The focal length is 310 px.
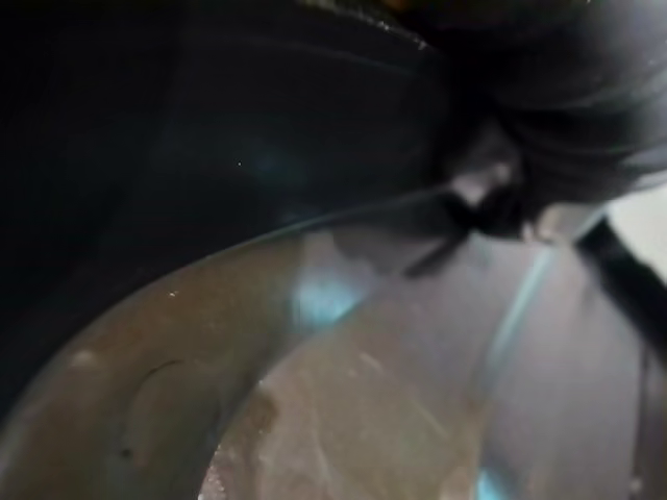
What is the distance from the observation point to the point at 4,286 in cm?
6.1

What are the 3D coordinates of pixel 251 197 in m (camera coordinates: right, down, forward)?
(-0.027, -0.018, 0.093)

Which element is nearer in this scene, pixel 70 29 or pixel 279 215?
pixel 70 29

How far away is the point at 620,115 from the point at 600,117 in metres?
0.011

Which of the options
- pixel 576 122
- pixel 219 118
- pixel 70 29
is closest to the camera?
pixel 70 29

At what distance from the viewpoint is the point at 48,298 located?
0.067 m

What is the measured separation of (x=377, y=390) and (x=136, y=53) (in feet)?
0.387

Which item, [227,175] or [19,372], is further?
[227,175]

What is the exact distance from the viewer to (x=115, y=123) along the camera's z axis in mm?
69

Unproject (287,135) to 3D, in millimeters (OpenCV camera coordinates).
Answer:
(-16, -36, 93)

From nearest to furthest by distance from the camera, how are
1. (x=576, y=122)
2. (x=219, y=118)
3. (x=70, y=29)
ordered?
(x=70, y=29) → (x=219, y=118) → (x=576, y=122)

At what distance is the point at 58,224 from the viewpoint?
0.067m

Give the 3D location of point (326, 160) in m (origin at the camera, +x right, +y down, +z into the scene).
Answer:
(-0.005, -0.033, 0.105)

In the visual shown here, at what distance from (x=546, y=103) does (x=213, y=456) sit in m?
0.156

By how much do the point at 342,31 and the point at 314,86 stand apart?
1.5cm

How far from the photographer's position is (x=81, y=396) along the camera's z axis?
0.067 m

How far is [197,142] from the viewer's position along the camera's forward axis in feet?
0.263

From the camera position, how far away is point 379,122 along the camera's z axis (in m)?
0.109

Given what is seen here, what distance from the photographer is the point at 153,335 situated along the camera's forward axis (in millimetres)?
78

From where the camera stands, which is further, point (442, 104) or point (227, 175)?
point (442, 104)

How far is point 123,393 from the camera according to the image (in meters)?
0.070

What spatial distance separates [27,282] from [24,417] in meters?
0.026

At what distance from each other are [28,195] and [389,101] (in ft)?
0.323
